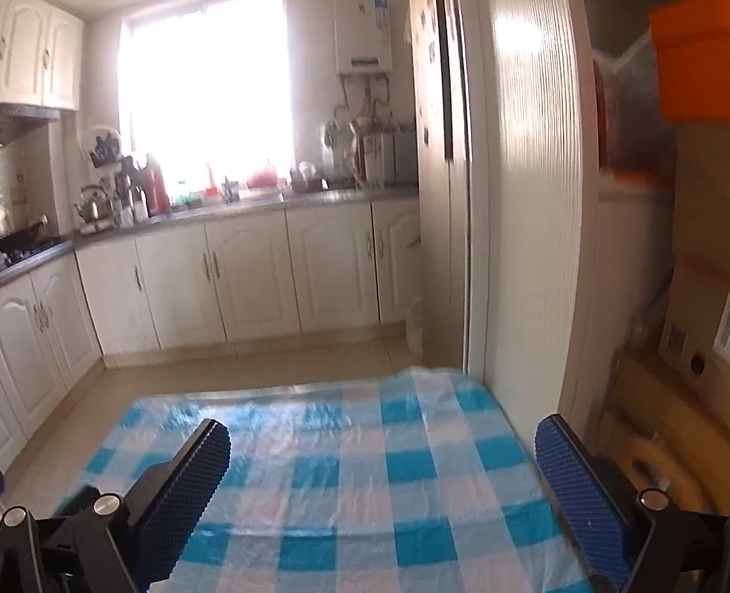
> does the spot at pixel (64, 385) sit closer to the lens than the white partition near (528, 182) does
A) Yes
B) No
B
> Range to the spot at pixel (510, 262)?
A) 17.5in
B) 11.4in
A
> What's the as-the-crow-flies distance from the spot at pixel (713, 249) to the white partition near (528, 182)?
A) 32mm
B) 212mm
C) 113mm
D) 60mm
B
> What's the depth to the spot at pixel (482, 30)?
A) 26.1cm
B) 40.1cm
B
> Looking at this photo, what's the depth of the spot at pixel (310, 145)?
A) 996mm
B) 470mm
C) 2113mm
C
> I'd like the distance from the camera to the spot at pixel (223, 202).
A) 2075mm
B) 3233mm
A
